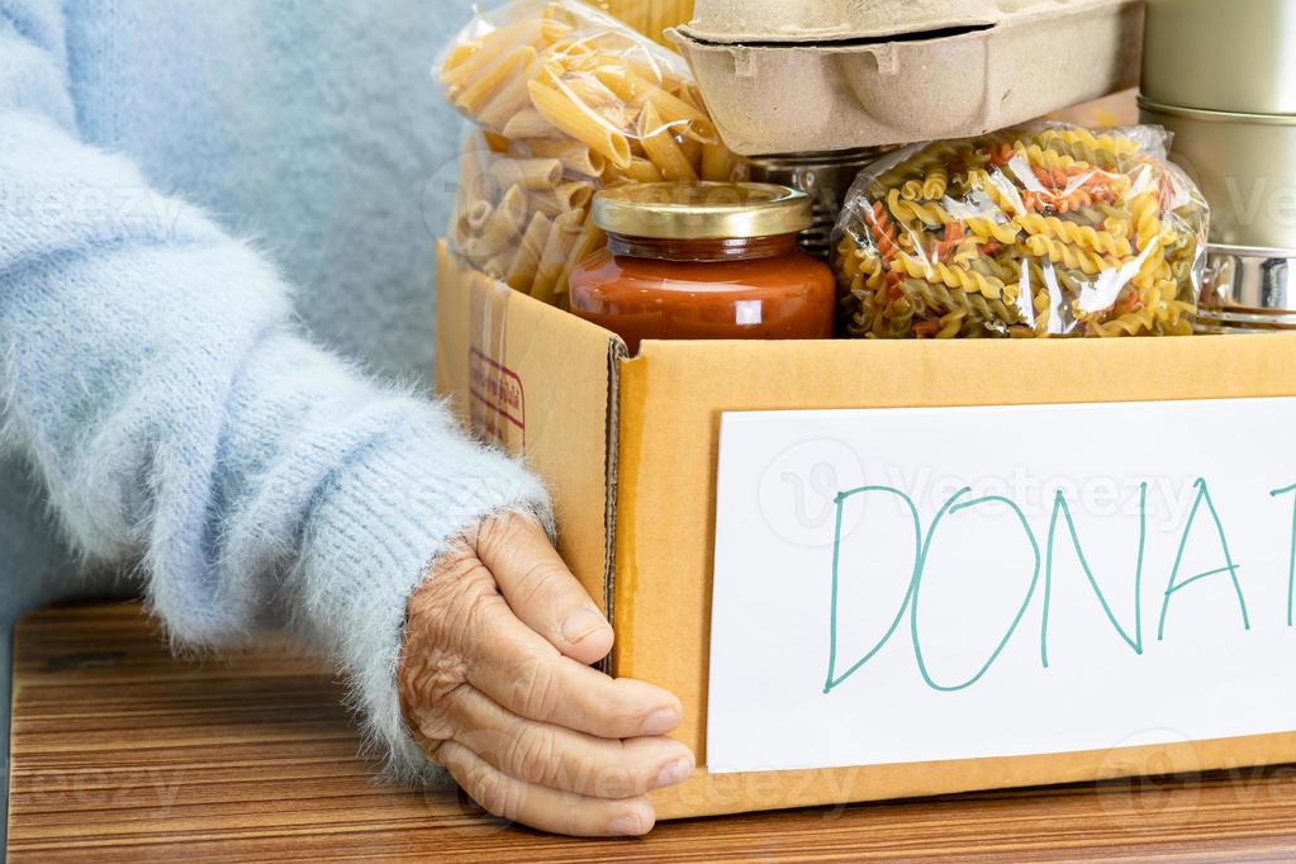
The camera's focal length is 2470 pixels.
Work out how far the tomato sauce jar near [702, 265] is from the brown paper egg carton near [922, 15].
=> 103 millimetres
